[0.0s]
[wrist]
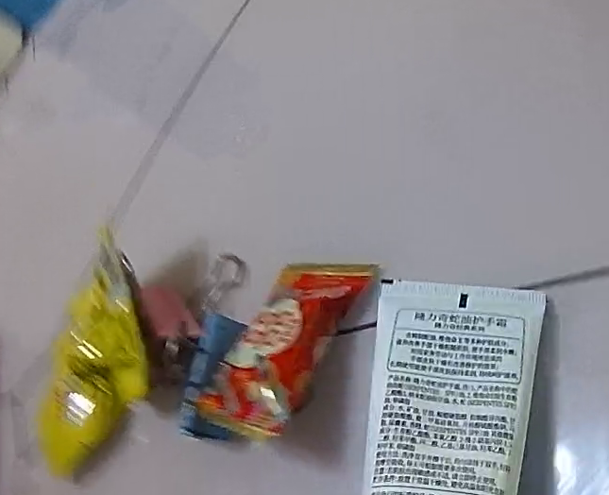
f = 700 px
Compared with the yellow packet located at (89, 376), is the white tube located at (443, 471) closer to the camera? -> Yes
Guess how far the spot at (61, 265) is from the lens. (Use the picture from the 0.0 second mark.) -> 0.397 meters
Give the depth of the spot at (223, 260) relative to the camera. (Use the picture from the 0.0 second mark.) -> 0.299 meters
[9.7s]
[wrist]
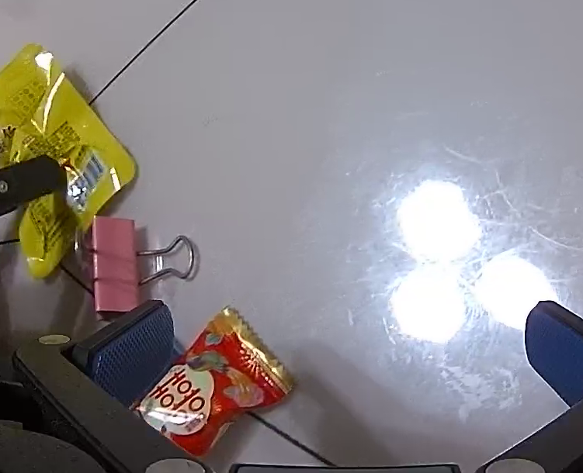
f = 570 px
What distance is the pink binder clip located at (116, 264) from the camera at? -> 0.238 meters
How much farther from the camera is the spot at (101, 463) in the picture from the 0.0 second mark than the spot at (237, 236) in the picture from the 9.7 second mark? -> 0.067 meters
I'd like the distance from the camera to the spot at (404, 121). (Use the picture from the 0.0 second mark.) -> 0.268 meters
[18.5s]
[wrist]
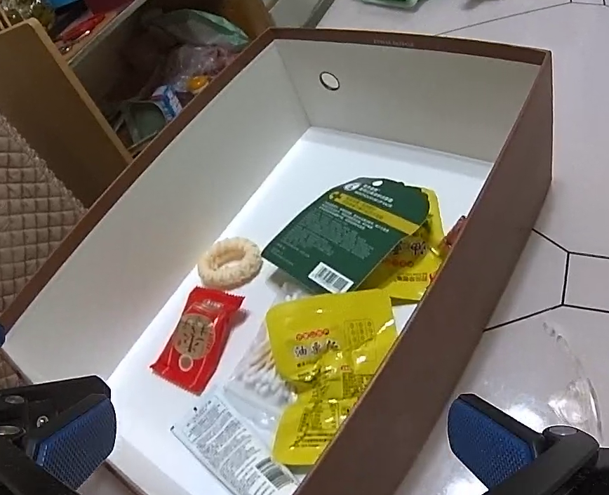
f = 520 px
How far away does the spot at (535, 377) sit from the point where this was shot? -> 0.287 meters
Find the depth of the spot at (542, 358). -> 0.294 meters
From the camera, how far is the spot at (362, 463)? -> 0.217 meters
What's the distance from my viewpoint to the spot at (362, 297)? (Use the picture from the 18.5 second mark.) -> 0.322 meters
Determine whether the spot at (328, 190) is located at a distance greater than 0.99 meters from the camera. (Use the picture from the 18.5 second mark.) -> No
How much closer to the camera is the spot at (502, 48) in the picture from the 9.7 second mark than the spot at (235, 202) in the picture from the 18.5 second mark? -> 0.259 meters
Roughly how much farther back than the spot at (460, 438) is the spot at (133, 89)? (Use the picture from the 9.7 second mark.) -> 0.106 meters
